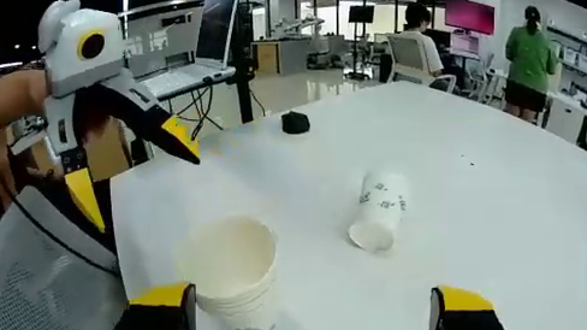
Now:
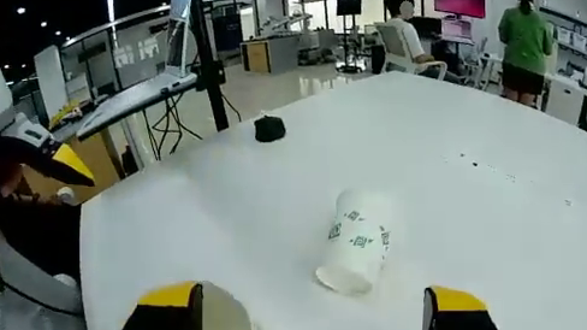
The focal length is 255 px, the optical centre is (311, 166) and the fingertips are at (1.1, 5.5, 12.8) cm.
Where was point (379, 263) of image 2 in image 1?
[398, 225]
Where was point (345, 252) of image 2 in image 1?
[374, 212]
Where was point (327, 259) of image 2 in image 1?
[360, 217]
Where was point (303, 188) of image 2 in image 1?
[330, 172]
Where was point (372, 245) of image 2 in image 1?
[394, 208]
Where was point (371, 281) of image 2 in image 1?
[393, 237]
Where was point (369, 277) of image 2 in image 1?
[393, 233]
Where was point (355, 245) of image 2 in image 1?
[382, 207]
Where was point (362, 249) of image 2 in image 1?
[387, 210]
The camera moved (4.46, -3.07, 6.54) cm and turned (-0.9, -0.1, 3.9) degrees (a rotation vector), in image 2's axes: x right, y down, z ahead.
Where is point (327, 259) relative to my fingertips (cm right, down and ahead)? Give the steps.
In image 1: (360, 217)
Lens distortion: small
Without the rotation = (360, 217) rotated by (0.9, 0.1, -3.9) degrees = (364, 209)
Parallax in y = 209 − 259 = -50 px
Pixels from centre = 209 − 166 = 43 px
Depth = (focal length × move down − pixels from centre × move ahead) / parallax = (255 × (-3.07) − 43 × 6.54) / (-50) = (-782.85 − 281.22) / (-50) = -1064.07 / (-50) = 21.3 cm
Right of the camera ≈ 1.4 cm
Down from the camera ≈ 8.2 cm
Offset = (right, down, depth) − fingertips = (1.4, 8.2, 21.3) − (1.1, 5.5, 12.8) = (0.3, 2.7, 8.5) cm
Between the fingers? no
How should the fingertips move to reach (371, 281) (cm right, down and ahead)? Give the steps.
In image 1: (393, 237)
Lens distortion: too large to triangulate
Depth ≈ 19.6 cm
Right of the camera ≈ 5.1 cm
Down from the camera ≈ 9.8 cm
Offset = (right, down, depth) − fingertips = (5.1, 9.8, 19.6) − (1.1, 5.5, 12.8) = (4.0, 4.3, 6.8) cm
Between the fingers? no
